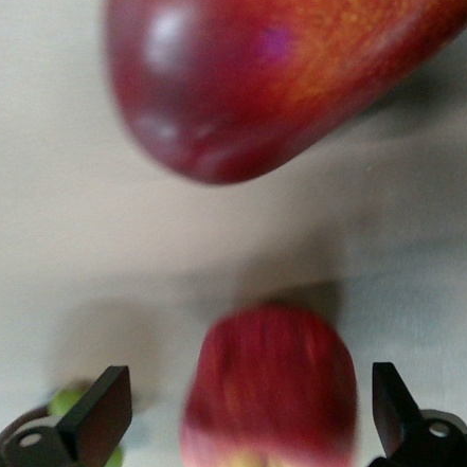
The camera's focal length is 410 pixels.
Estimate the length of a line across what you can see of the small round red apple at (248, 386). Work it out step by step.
Actual span: about 5.8 cm
Edge pixels: (191, 386), (355, 386)
Apparent span = 355 - 191 = 164 px
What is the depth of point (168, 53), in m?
0.076
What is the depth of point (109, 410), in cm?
13.1
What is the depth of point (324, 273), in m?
0.169
